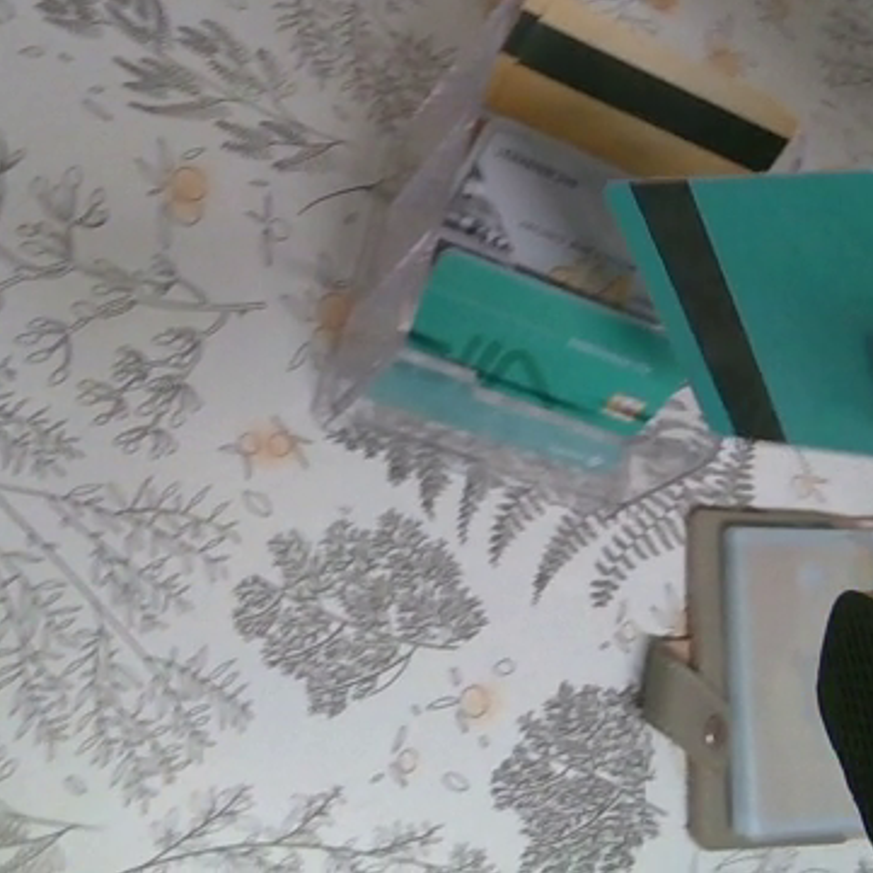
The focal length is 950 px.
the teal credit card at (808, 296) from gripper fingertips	13.8 cm
